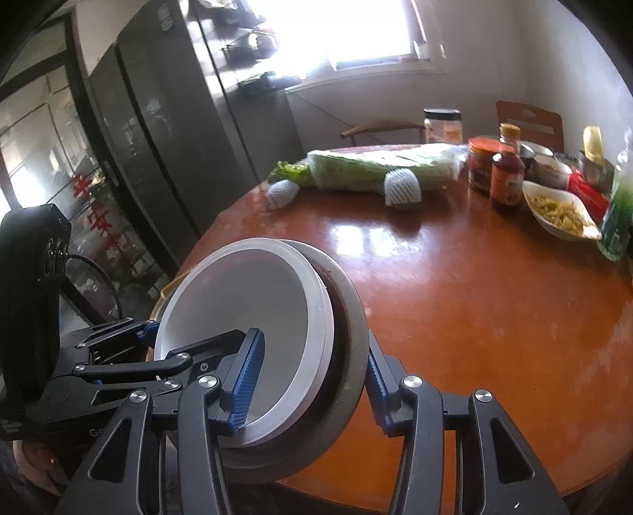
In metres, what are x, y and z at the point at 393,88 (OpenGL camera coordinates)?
(0.436, 0.989, -0.997)

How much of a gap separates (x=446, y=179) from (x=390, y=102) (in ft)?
3.455

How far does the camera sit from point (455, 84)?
84.5cm

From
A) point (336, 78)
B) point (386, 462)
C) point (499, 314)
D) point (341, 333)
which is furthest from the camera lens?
point (336, 78)

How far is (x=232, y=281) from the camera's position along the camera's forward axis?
146 mm

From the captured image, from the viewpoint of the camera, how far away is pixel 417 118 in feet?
3.508

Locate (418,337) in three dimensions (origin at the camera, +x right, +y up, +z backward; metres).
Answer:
(0.107, -0.067, -0.224)

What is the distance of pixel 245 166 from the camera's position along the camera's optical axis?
3.045ft

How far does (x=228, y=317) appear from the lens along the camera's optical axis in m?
0.150

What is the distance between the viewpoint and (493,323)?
204 mm

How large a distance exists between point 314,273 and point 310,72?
4.914 feet

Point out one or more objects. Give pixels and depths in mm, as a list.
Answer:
- dark cabinet [158,138]: 883 mm
- round brown table [474,317]: 218 mm
- metal bowl [349,300]: 106 mm

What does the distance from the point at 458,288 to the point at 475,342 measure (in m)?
0.074

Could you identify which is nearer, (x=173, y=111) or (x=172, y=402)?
(x=172, y=402)

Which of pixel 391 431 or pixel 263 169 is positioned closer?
pixel 391 431

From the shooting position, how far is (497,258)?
0.855 feet

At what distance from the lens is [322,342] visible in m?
0.088

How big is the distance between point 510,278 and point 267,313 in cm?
29.1
